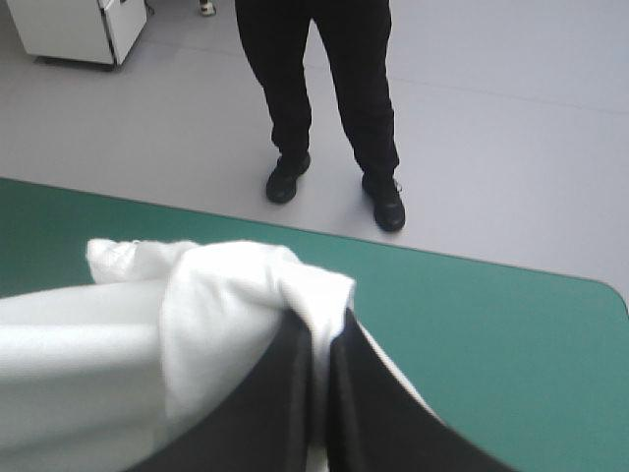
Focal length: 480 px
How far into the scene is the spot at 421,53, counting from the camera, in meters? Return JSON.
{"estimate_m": 1.679}

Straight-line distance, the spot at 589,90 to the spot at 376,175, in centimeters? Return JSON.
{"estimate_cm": 92.8}

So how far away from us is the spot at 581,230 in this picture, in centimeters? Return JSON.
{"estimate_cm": 119.7}

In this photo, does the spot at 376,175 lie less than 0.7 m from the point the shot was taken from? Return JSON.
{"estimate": false}

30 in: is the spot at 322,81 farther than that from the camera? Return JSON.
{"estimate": true}

